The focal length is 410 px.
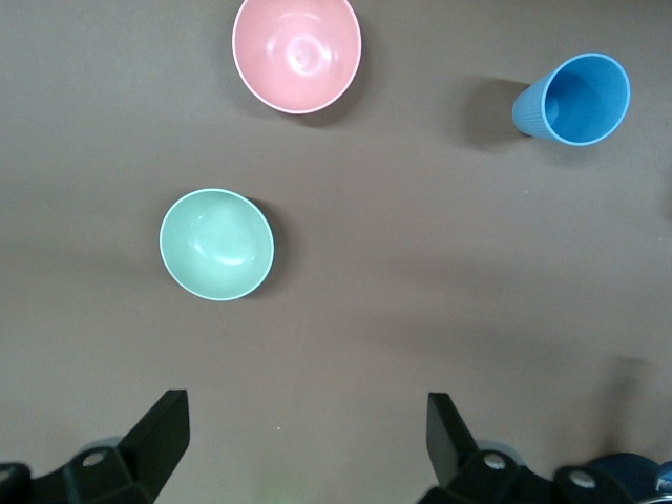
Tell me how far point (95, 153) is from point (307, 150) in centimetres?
26.8

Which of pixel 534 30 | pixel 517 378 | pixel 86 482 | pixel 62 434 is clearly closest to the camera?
pixel 86 482

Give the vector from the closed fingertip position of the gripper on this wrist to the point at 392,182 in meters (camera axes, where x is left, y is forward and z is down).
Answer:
(-0.077, 0.343, -0.149)

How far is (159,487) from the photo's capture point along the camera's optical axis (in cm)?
12.5

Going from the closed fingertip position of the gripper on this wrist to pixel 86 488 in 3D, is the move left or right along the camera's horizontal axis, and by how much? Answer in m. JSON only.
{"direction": "left", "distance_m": 0.048}

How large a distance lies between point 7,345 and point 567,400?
797 millimetres

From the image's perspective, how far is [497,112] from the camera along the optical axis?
484 millimetres

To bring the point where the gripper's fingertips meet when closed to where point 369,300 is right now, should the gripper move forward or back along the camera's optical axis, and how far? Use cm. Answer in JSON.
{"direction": "forward", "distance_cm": 37.9}

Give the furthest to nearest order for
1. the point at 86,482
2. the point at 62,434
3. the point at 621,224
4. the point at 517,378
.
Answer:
the point at 62,434 > the point at 517,378 > the point at 621,224 > the point at 86,482

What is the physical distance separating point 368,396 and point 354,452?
0.10m

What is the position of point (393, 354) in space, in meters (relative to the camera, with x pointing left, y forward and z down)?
(-0.075, 0.560, 0.139)

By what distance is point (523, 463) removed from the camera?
1.943 feet

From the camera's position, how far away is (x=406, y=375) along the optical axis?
567 millimetres

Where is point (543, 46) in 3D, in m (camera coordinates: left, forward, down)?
(-0.237, 0.466, -0.240)

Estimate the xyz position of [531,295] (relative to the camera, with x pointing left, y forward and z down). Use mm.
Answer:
(-255, 535, 55)

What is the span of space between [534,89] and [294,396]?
48.5cm

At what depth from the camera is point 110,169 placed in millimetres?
512

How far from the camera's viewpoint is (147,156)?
1.667ft

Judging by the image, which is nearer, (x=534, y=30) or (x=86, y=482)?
(x=86, y=482)

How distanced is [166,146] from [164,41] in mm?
121

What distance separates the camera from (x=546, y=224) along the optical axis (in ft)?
1.68

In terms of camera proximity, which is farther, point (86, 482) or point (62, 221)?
point (62, 221)

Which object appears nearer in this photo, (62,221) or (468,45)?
(468,45)

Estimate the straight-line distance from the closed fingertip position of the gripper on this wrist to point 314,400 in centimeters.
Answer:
44.3

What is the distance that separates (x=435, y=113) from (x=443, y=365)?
13.12 inches

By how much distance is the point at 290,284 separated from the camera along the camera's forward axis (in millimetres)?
542

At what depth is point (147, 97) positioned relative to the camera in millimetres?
491
